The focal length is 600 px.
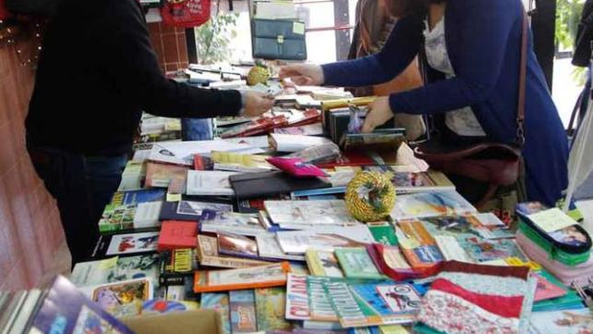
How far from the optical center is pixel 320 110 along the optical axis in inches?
102

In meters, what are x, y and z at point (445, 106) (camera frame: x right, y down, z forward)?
(0.41, -0.16, 1.66)

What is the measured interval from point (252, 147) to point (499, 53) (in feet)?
3.06

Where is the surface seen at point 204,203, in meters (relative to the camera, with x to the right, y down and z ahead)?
(-0.25, 0.10, 1.65)

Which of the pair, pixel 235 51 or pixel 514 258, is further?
pixel 235 51

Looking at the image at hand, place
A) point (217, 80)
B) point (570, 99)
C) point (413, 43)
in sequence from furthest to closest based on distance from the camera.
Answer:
point (570, 99) → point (217, 80) → point (413, 43)

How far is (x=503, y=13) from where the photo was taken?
1.57m

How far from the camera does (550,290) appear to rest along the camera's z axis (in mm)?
1169

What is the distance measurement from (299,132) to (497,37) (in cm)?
94

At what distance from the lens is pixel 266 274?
1.25m

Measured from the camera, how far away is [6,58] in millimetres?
2901

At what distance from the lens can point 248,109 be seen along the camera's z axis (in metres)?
2.03

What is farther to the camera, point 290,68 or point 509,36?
point 290,68

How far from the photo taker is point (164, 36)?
13.4ft

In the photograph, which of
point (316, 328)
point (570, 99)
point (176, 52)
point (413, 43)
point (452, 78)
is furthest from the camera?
point (570, 99)

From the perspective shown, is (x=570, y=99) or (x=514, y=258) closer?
(x=514, y=258)

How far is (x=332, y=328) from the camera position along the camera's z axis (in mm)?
1092

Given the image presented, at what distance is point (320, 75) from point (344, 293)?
116 centimetres

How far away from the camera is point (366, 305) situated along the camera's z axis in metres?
1.14

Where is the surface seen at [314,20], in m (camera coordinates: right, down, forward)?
(0.13, -1.09, 4.50)

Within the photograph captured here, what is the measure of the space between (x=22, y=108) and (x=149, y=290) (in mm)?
2236

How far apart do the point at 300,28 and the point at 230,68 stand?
506mm

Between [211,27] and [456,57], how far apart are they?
2.91 meters
